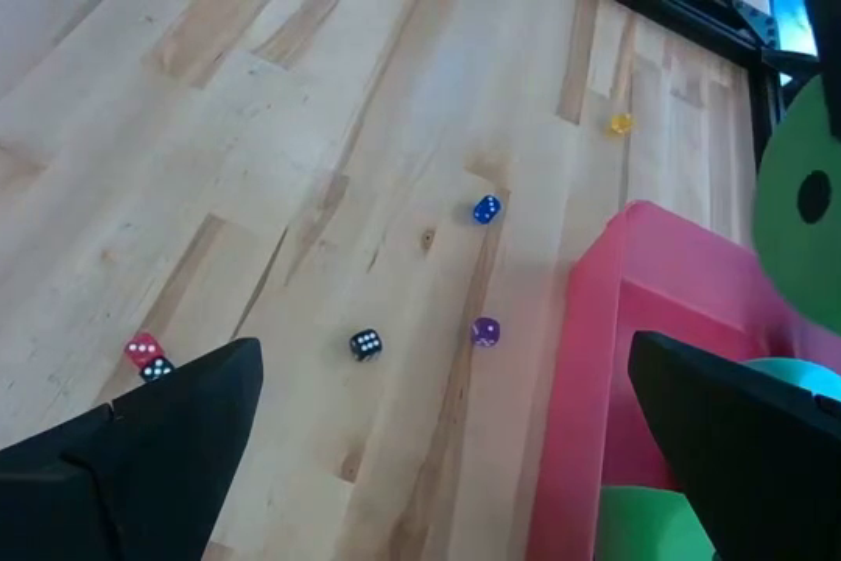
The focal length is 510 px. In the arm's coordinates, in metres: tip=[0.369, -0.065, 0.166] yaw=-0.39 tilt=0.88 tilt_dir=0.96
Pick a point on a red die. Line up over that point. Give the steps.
Red die: pixel (144, 349)
Where the gripper would land: (339, 473)
Offset right in the image: about -0.101 m
Offset up in the image: about 0.051 m
Image right, in the arm's axes = (cos(yaw), sin(yaw)) = (cos(-0.39), sin(-0.39)) = (0.925, -0.380)
Image up, in the arm's axes = (-sin(yaw), cos(yaw)) = (0.380, 0.925)
Move = offset right * image right + offset up * image up = -0.101 * (0.925, -0.380) + 0.051 * (0.380, 0.925) = (-0.074, 0.086) m
Goal = tip + move = (0.369, -0.065) + (-0.074, 0.086) = (0.295, 0.021) m
Length of the move = sqrt((-0.074)^2 + 0.086^2) = 0.113 m
Lined up to begin with (within 0.02 m)? 0.113 >= 0.02, so no
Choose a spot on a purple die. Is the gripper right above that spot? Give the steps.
Purple die: pixel (483, 326)
Where the gripper would land: (339, 473)
Offset right in the image: about 0.079 m
Offset up in the image: about 0.086 m
Image right, in the arm's axes = (cos(yaw), sin(yaw)) = (cos(-0.39), sin(-0.39)) = (0.925, -0.380)
Image up, in the arm's axes = (-sin(yaw), cos(yaw)) = (0.380, 0.925)
Move = offset right * image right + offset up * image up = 0.079 * (0.925, -0.380) + 0.086 * (0.380, 0.925) = (0.106, 0.050) m
Goal = tip + move = (0.369, -0.065) + (0.106, 0.050) = (0.475, -0.015) m
Length of the move = sqrt(0.106^2 + 0.050^2) = 0.117 m
Lined up (within 0.02 m)? 0.117 >= 0.02, so no
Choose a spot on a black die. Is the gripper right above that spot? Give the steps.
Black die: pixel (366, 342)
Where the gripper would land: (339, 473)
Offset right in the image: about 0.008 m
Offset up in the image: about 0.066 m
Image right, in the arm's axes = (cos(yaw), sin(yaw)) = (cos(-0.39), sin(-0.39)) = (0.925, -0.380)
Image up, in the arm's axes = (-sin(yaw), cos(yaw)) = (0.380, 0.925)
Move = offset right * image right + offset up * image up = 0.008 * (0.925, -0.380) + 0.066 * (0.380, 0.925) = (0.032, 0.058) m
Goal = tip + move = (0.369, -0.065) + (0.032, 0.058) = (0.401, -0.007) m
Length of the move = sqrt(0.032^2 + 0.058^2) = 0.066 m
Lined up (within 0.02 m)? 0.066 >= 0.02, so no
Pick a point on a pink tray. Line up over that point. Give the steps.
Pink tray: pixel (664, 279)
Where the gripper would land: (339, 473)
Offset right in the image: about 0.216 m
Offset up in the image: about 0.134 m
Image right, in the arm's axes = (cos(yaw), sin(yaw)) = (cos(-0.39), sin(-0.39)) = (0.925, -0.380)
Image up, in the arm's axes = (-sin(yaw), cos(yaw)) = (0.380, 0.925)
Move = offset right * image right + offset up * image up = 0.216 * (0.925, -0.380) + 0.134 * (0.380, 0.925) = (0.251, 0.042) m
Goal = tip + move = (0.369, -0.065) + (0.251, 0.042) = (0.620, -0.023) m
Length of the move = sqrt(0.251^2 + 0.042^2) = 0.254 m
Lined up to begin with (within 0.02 m)? 0.254 >= 0.02, so no
